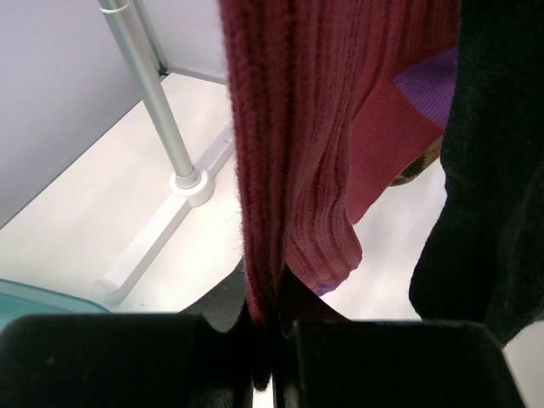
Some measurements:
Range to the surface at <89, 24> (cm)?
55.6 cm.
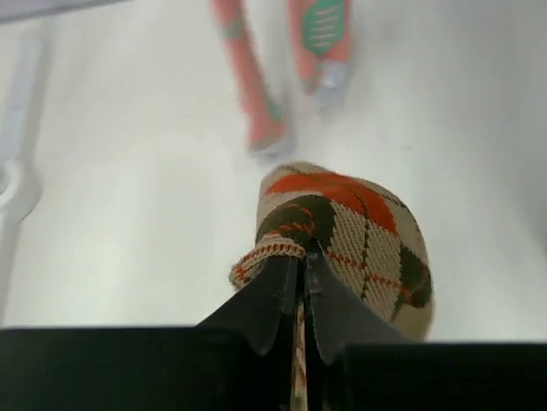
Range to the surface at <126, 240> (cm)?
38.5 cm.
